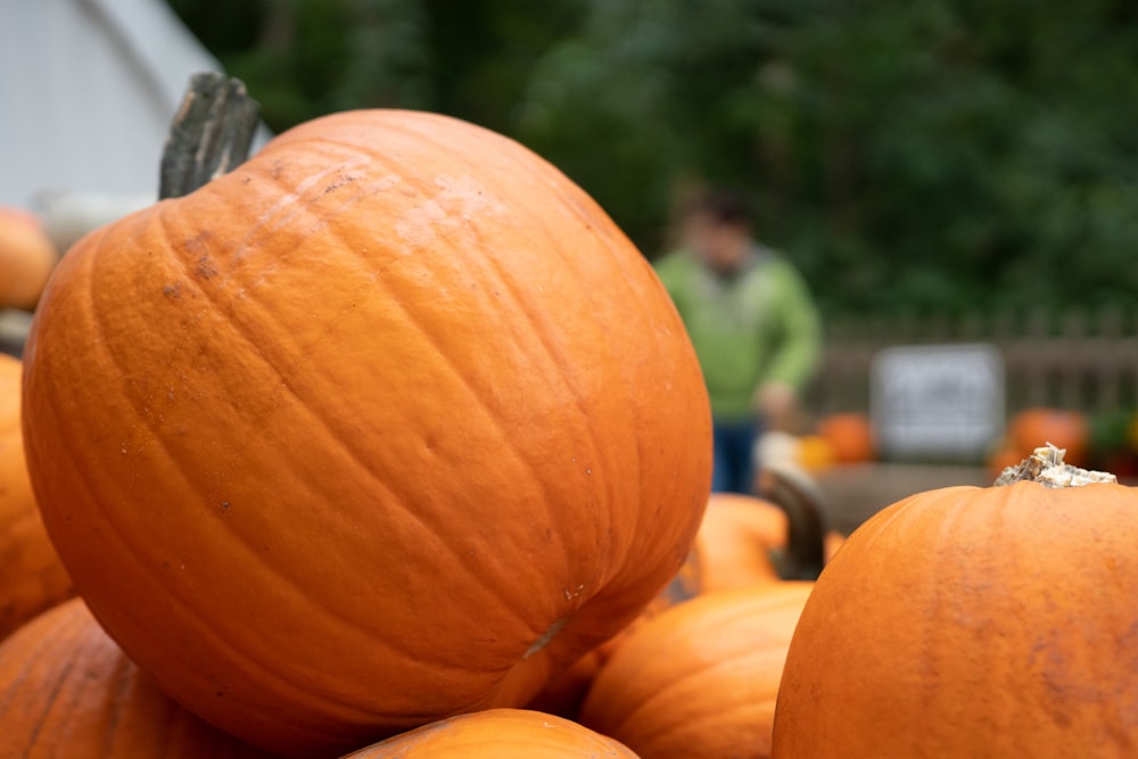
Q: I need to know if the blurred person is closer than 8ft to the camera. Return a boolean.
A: false
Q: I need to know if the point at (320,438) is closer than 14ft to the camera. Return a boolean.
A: true
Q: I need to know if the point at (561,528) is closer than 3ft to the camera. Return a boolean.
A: false
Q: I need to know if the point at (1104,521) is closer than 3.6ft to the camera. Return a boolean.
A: false
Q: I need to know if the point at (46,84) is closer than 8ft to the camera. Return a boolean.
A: false
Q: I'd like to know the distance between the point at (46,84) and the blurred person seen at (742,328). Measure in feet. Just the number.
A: 6.9
